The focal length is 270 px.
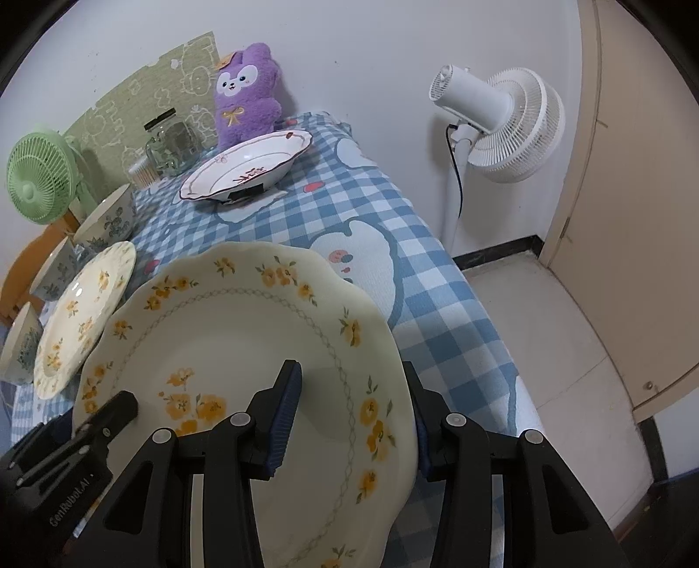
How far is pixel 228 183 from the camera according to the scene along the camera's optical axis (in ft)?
0.984

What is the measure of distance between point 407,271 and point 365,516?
0.442 feet

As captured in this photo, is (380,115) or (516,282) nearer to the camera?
(380,115)

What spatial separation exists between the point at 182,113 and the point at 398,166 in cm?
55.0

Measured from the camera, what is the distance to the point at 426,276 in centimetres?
15.9

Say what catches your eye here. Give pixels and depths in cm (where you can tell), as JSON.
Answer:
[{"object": "cream scalloped plate", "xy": [245, 332], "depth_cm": 14.5}, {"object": "white floor fan", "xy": [503, 118], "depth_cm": 36.7}, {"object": "large oval flowered plate", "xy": [83, 315]}]

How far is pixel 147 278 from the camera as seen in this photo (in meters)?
0.219

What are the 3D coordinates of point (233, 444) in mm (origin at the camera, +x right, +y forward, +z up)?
(-33, 65, -42)

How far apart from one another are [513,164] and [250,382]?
0.525 metres

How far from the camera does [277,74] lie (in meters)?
0.343

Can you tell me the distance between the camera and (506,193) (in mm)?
785

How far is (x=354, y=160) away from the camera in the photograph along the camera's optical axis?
0.273 m

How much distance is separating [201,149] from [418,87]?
519mm

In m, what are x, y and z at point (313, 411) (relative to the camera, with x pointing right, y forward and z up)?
(-0.015, 0.112, -0.050)

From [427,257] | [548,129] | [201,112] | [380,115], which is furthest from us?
[380,115]

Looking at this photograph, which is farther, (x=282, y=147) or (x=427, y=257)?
(x=282, y=147)

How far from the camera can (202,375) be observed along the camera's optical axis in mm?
135

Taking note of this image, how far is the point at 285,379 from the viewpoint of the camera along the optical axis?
3.94 inches
